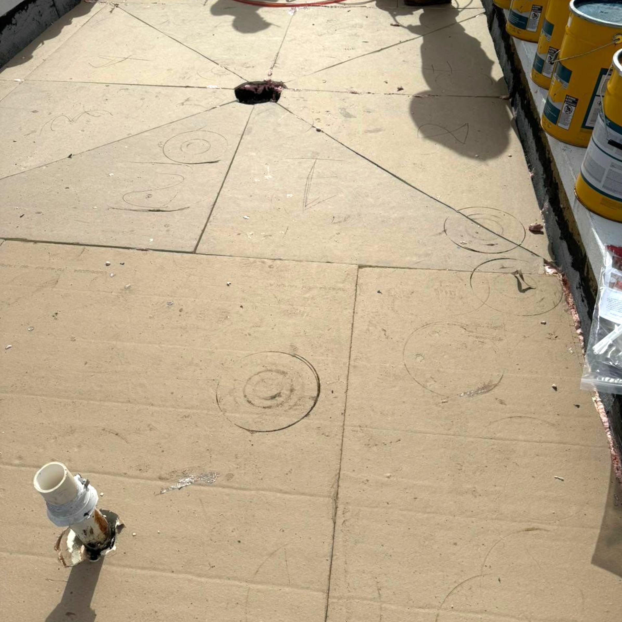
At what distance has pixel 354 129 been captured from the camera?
12.2 feet

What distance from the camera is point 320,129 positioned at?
147 inches

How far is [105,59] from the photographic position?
4.61 m

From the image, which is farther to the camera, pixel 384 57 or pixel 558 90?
pixel 384 57

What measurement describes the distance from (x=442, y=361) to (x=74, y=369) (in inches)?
58.7

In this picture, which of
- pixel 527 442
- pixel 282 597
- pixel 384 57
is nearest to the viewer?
pixel 282 597

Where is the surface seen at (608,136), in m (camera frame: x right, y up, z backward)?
(1.15, 0.68, -2.20)

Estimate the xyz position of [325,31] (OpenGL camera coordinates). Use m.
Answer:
(0.13, 2.47, -5.03)

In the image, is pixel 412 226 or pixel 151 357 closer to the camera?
pixel 151 357

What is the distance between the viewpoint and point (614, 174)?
2.25 meters

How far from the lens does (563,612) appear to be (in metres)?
1.65

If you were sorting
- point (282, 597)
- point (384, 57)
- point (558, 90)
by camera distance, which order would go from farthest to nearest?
point (384, 57) > point (558, 90) > point (282, 597)

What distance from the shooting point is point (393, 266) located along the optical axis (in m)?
2.72

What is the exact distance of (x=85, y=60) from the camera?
4609mm

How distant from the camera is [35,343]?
240 cm

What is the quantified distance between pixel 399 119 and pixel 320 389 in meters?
2.32

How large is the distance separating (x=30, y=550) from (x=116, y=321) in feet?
3.27

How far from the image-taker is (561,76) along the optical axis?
2.68m

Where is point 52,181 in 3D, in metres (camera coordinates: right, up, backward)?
(-1.50, 0.75, -3.30)

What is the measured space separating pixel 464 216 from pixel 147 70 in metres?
2.87

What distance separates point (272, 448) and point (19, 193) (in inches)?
88.0

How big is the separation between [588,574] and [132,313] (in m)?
1.98

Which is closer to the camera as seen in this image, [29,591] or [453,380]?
[29,591]
